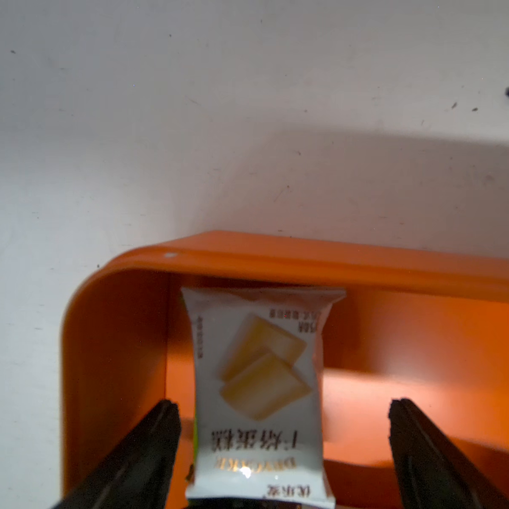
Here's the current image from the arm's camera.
Can you tell how far the white cookie packet at (257, 383) is from the camera (mm)? Just the number.
Answer:
90
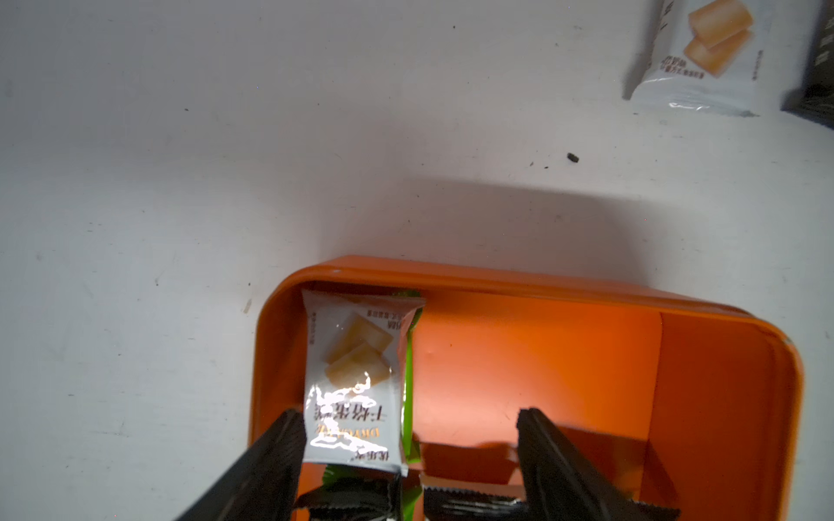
Can you tell how far the inner white packet at (352, 374) is from the camera (mm)? Just the number.
Answer:
124
